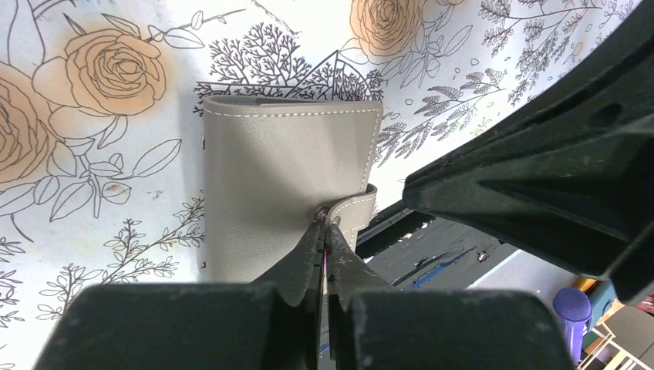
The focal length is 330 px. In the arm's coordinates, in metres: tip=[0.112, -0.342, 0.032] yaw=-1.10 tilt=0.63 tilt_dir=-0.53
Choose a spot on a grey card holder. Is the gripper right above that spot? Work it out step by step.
Grey card holder: at (289, 148)
Spot straight below the gripper: (300, 205)
Gap right in the picture ≈ -0.012 m
Gap up in the picture ≈ 0.041 m
Picture right, in the arm's axes = (cos(yaw), sin(yaw)) = (cos(-1.10), sin(-1.10)) = (0.454, -0.891)
Picture up, in the arm's axes = (-sin(yaw), cos(yaw)) = (0.891, 0.454)
Move = gap right * picture right + gap up * picture up = -0.012 * (0.454, -0.891) + 0.041 * (0.891, 0.454) = (0.031, 0.029) m
Target = tip + move = (0.112, -0.342) + (0.031, 0.029) = (0.143, -0.313) m
Distance to move = sqrt(0.031^2 + 0.029^2) = 0.042 m
Lined up (within 0.02 m)? 0.042 >= 0.02, so no
